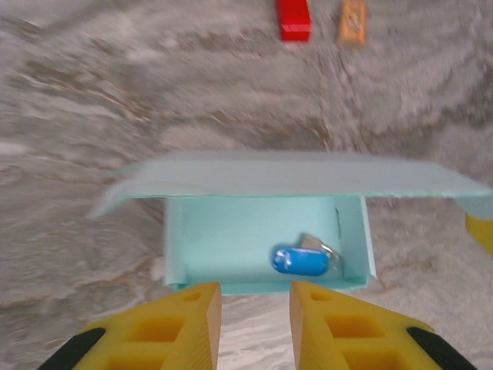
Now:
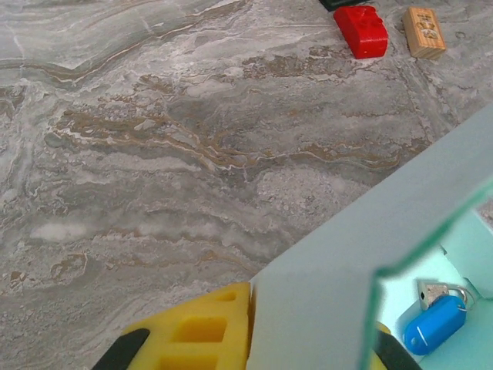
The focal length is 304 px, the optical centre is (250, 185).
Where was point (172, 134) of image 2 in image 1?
[106, 88]
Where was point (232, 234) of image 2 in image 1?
[131, 168]
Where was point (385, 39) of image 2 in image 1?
[308, 27]
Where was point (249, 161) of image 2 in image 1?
[161, 116]
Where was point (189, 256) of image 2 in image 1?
[95, 179]
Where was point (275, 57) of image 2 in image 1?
[209, 34]
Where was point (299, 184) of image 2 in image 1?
[196, 140]
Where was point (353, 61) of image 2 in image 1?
[279, 44]
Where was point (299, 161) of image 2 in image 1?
[201, 122]
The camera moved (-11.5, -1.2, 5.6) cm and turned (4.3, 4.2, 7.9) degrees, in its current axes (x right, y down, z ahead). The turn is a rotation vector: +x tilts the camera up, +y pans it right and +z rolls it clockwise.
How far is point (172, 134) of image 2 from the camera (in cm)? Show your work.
Same point in image 1: (106, 88)
Lens distortion: small
With the camera's turn undone = (106, 88) rotated by (-4.3, -4.2, -7.9) degrees = (70, 132)
Parallax in x = 70 - 172 = -102 px
Pixels from centre = 70 - 250 = -180 px
Depth = (focal length * move right - pixels from centre * move ahead) / parallax = (304 * (-11.5) - (-180) * 5.6) / (-102) = (-3496 - (-1008)) / (-102) = -2488 / (-102) = 24.4 cm
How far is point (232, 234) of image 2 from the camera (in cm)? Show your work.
Same point in image 1: (131, 168)
Lens distortion: small
With the camera's turn undone = (131, 168) rotated by (-4.3, -4.2, -7.9) degrees = (105, 209)
Parallax in x = 105 - 232 = -127 px
Pixels from centre = 105 - 250 = -145 px
Depth = (focal length * move right - pixels from centre * move ahead) / parallax = (304 * (-11.5) - (-145) * 5.6) / (-127) = (-3496 - (-812)) / (-127) = -2684 / (-127) = 21.1 cm
